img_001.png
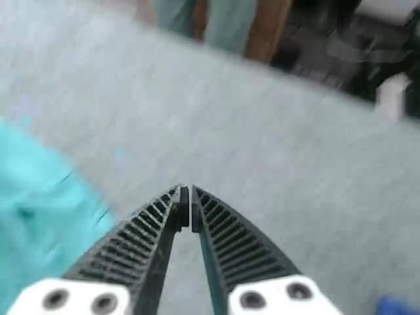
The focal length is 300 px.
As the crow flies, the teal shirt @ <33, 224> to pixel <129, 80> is 6.6 inches.
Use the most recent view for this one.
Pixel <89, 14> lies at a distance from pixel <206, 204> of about 13.2 inches.
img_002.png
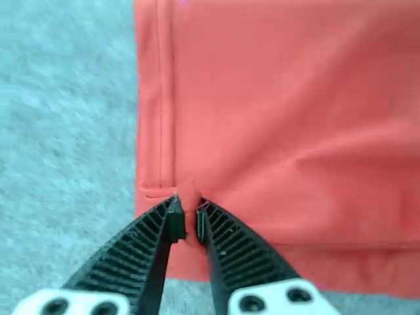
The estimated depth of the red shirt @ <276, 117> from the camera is 5.9 inches.
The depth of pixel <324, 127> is 5.9 inches.
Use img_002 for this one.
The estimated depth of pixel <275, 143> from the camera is 5.9 inches.
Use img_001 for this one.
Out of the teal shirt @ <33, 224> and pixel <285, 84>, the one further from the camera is pixel <285, 84>.
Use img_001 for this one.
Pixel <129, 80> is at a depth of 12.7 inches.
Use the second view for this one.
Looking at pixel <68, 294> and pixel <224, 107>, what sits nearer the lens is pixel <68, 294>.
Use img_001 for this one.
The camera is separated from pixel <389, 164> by 11.7 inches.
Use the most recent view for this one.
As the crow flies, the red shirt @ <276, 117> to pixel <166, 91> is 2.3 inches.
